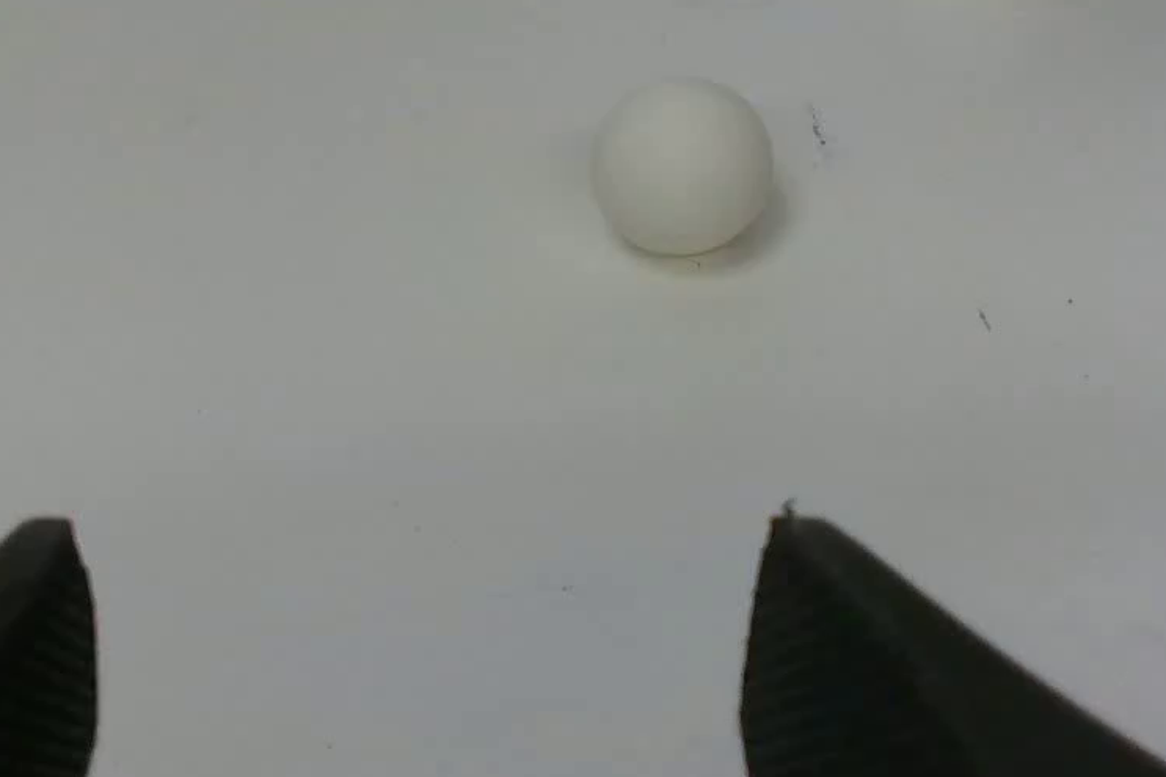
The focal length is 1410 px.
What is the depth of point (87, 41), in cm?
42.5
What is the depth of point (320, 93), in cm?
38.9
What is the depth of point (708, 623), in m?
0.26
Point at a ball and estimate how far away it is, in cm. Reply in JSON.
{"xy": [681, 142], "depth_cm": 30.6}
